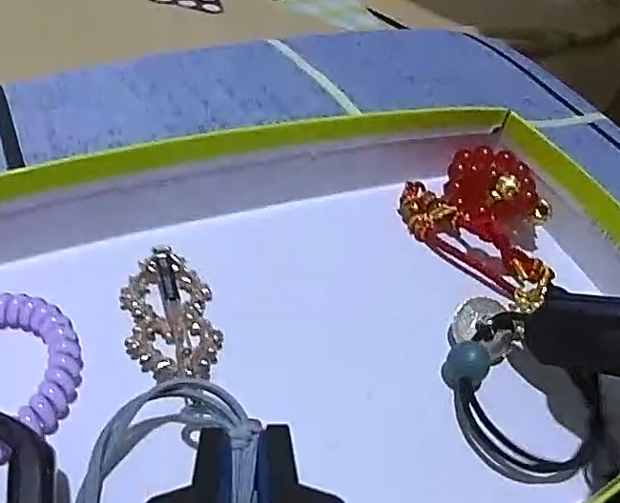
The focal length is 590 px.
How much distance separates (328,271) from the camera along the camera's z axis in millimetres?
197

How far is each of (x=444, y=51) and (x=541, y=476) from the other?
0.285 meters

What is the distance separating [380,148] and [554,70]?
506 millimetres

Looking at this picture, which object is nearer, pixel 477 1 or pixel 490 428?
pixel 490 428

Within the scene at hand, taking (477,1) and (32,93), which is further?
(477,1)

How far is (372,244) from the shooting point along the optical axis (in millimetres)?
211

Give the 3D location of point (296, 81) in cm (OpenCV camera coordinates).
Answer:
(-0.6, -8.7, 29.2)

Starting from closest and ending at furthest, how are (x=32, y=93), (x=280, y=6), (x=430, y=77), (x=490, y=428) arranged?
(x=490, y=428) → (x=32, y=93) → (x=430, y=77) → (x=280, y=6)

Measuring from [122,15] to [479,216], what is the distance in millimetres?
439

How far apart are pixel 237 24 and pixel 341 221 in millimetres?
374

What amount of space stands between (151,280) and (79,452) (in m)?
0.060

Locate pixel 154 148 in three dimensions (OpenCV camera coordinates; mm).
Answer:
(-50, -34, 184)

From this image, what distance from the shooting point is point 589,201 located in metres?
0.218

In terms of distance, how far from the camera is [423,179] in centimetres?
24.3

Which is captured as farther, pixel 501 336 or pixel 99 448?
pixel 501 336

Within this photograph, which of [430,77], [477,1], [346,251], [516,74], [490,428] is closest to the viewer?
[490,428]

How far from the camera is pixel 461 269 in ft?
0.688

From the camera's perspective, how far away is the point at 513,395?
0.172 metres

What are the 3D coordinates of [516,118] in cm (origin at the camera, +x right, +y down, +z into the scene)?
(9.1, -5.9, 24.3)

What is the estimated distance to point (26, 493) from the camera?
104 millimetres

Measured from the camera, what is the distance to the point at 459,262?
0.212m

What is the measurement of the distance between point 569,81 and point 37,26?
0.591m

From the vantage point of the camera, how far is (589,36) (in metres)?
0.683
